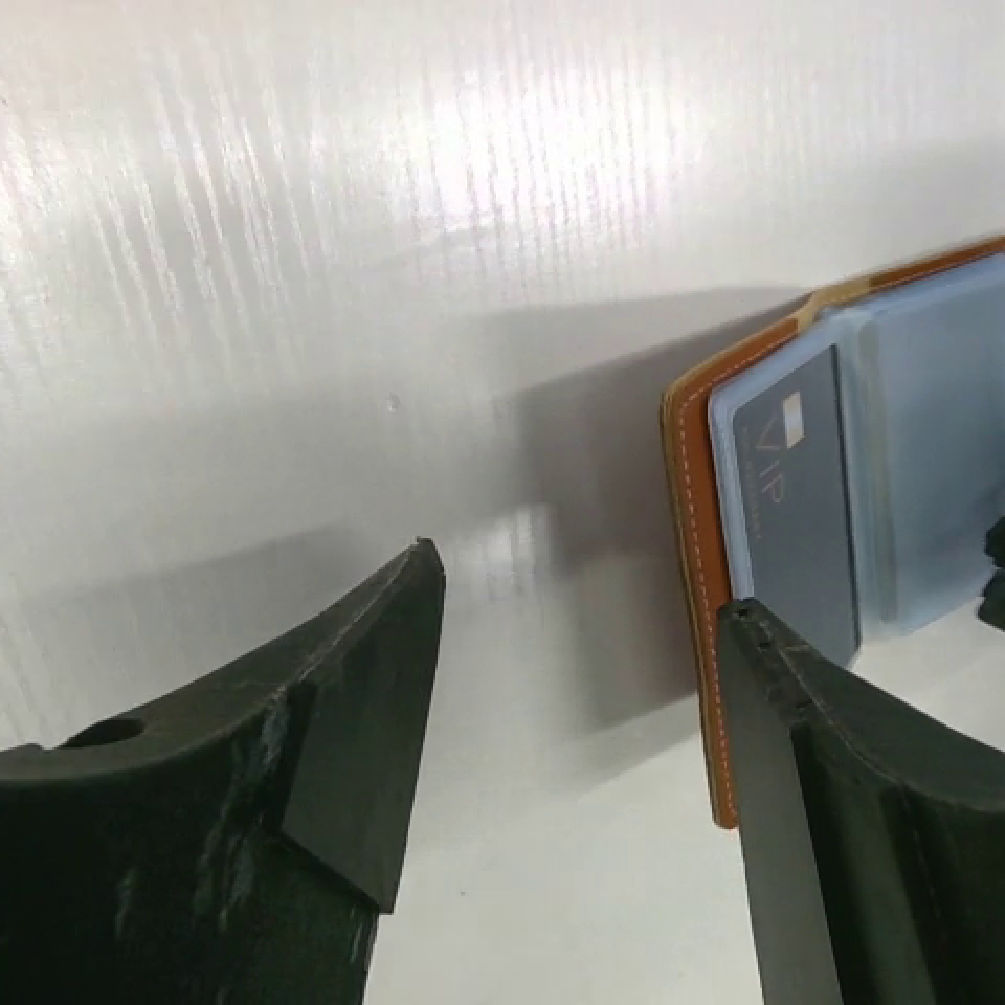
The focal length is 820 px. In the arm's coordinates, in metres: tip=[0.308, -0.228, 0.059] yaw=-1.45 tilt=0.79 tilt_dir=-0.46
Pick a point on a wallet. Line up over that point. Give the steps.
Wallet: at (851, 449)
Where the gripper would land: (498, 558)
Gap right in the picture ≈ 0.089 m
Gap up in the picture ≈ 0.019 m
Picture right, in the arm's axes = (cos(yaw), sin(yaw)) = (cos(-1.45), sin(-1.45)) = (0.121, -0.993)
Picture up, in the arm's axes = (-sin(yaw), cos(yaw)) = (0.993, 0.121)
Move = gap right · picture right + gap up · picture up = 0.089 · (0.121, -0.993) + 0.019 · (0.993, 0.121) = (0.030, -0.086) m
New position = tip + move = (0.308, -0.228) + (0.030, -0.086) = (0.338, -0.314) m
Distance to move = √(0.030² + (-0.086)²) = 0.091 m
Lined up already (within 0.02 m)? 0.091 ≥ 0.02, so no
